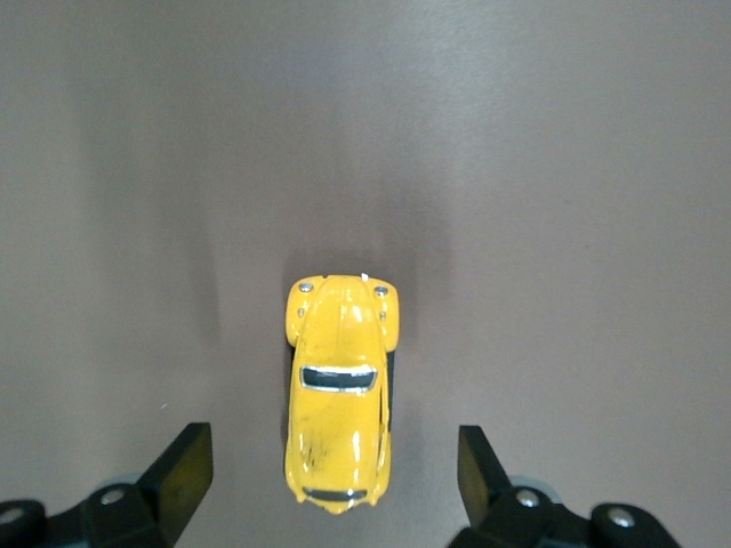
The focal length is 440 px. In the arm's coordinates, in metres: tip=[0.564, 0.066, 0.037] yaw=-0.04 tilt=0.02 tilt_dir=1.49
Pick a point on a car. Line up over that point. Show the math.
Car: pixel (337, 394)
Where the gripper would land: (340, 430)
Offset right in the picture ≈ -0.001 m
Offset up in the picture ≈ 0.014 m
Picture right, in the arm's axes = (cos(yaw), sin(yaw)) = (cos(-0.04), sin(-0.04)) = (0.999, -0.040)
Picture up, in the arm's axes = (-sin(yaw), cos(yaw)) = (0.040, 0.999)
Move = offset right × picture right + offset up × picture up = -0.001 × (0.999, -0.040) + 0.014 × (0.040, 0.999) = (0.000, 0.014) m
Goal = tip + move = (0.564, 0.066) + (0.000, 0.014) = (0.564, 0.080) m
Distance to move = √(0.000² + 0.014²) = 0.014 m
Already lined up (within 0.02 m)? 0.014 < 0.02, so yes
